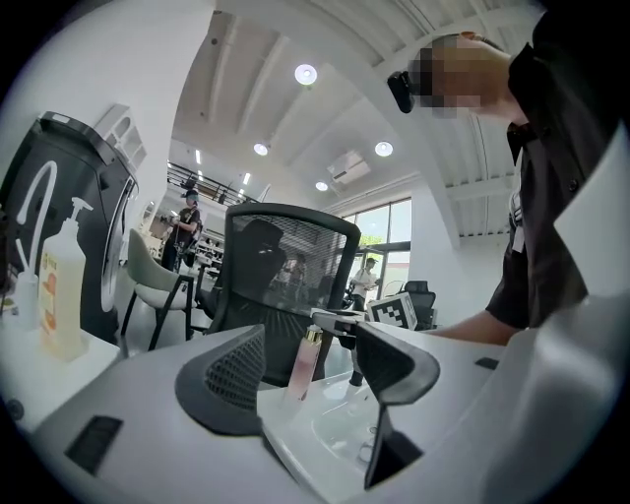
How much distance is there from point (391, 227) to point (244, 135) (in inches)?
267.32

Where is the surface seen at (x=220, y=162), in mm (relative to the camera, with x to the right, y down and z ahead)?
(-3749, -3764, 5126)

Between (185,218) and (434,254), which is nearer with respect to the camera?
(185,218)

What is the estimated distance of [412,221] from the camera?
3867 mm

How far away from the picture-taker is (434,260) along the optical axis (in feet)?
10.179

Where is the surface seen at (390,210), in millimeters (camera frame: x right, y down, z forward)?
(2924, -1556, 4962)

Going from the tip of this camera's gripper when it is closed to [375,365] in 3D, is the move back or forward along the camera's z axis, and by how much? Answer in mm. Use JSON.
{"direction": "back", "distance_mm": 41}

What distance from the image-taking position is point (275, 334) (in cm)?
48.0

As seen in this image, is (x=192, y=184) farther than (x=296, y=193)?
No

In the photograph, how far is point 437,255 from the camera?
10.075ft

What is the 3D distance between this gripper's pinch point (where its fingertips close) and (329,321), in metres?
0.184

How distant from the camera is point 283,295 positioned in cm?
48.5

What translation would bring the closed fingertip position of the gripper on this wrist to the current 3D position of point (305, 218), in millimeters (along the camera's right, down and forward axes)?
(-22, -152, 306)

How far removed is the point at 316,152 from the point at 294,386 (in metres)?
6.244

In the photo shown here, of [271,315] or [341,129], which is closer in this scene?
[271,315]

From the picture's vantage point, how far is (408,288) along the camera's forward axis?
69.84 inches

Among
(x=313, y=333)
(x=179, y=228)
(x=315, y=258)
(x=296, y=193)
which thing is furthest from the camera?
(x=296, y=193)

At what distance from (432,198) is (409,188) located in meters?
0.908

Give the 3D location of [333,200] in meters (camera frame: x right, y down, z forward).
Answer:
(1.100, -2.540, 6.947)

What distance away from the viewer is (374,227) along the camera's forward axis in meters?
5.391

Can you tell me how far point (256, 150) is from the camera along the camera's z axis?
456.5cm

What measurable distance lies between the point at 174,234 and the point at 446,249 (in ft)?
18.311

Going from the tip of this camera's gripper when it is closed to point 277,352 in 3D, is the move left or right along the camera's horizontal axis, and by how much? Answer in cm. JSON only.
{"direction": "left", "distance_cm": 12.2}

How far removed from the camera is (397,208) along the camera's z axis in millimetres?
4771

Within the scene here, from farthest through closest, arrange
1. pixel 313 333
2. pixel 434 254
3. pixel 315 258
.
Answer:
pixel 434 254
pixel 315 258
pixel 313 333

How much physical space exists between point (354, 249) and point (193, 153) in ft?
25.229

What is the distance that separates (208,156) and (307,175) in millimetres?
4408
